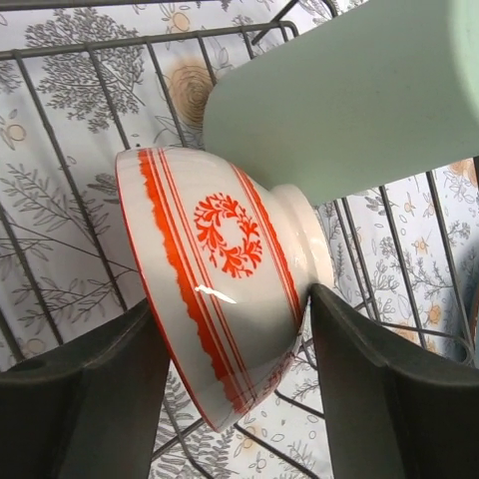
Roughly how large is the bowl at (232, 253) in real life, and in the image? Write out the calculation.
Real size ≈ 8.4 cm
Opposite edges: (192, 150), (279, 382)
Size in the image = sqrt((279 - 192)^2 + (382 - 150)^2) = 248 px
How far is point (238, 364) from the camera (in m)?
0.116
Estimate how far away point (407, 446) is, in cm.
6.3
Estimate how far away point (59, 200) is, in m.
0.189
